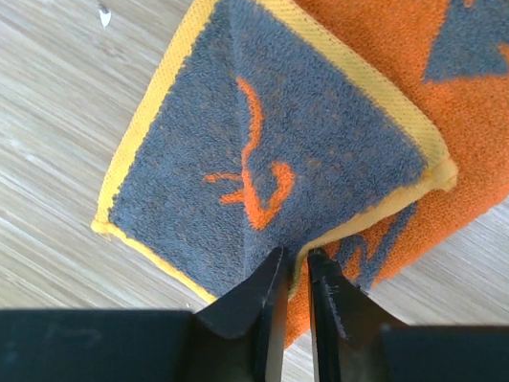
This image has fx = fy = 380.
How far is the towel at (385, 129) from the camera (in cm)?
13.2
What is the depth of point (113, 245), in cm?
18.8
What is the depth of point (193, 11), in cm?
13.1
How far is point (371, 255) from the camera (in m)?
0.144
